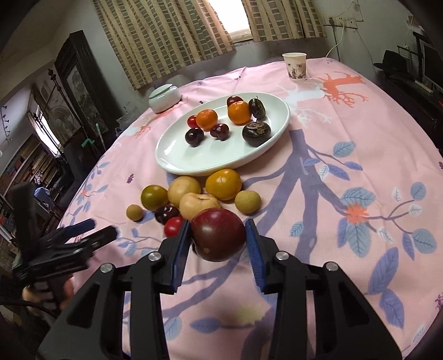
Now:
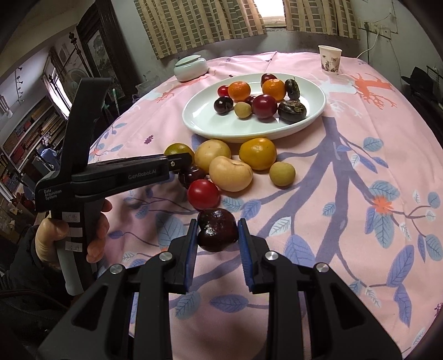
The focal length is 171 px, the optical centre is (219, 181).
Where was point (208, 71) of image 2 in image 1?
[181, 99]
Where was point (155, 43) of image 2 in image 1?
[130, 74]
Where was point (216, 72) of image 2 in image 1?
[188, 99]
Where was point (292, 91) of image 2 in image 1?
[256, 111]
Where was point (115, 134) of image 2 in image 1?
[100, 174]
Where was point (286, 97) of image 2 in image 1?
[252, 118]
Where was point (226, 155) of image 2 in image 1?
[194, 190]
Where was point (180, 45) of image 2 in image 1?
[154, 73]
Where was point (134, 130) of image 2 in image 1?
[117, 170]
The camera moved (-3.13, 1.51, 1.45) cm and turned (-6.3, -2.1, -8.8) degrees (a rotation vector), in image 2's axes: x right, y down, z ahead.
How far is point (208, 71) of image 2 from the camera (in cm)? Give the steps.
Match in image 1: (181, 99)
Lens distortion: too large to triangulate
Depth ~ 58.0 cm
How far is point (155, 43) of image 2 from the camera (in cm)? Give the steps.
Match in image 1: (130, 74)
Lens distortion: too large to triangulate
Depth ~ 101.1 cm
